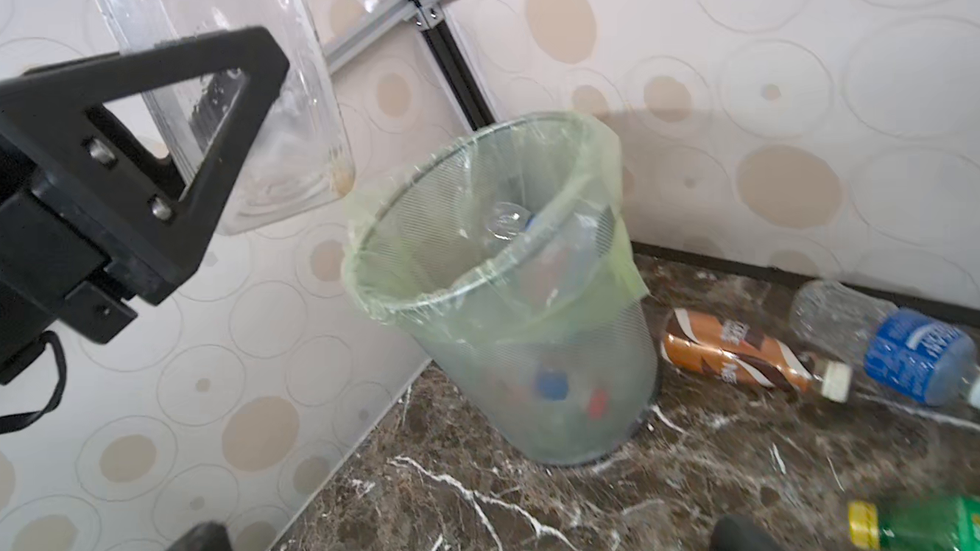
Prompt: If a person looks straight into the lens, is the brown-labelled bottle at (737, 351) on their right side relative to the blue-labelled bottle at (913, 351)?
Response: yes

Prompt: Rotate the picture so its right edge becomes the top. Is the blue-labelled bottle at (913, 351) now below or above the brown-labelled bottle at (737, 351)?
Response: above

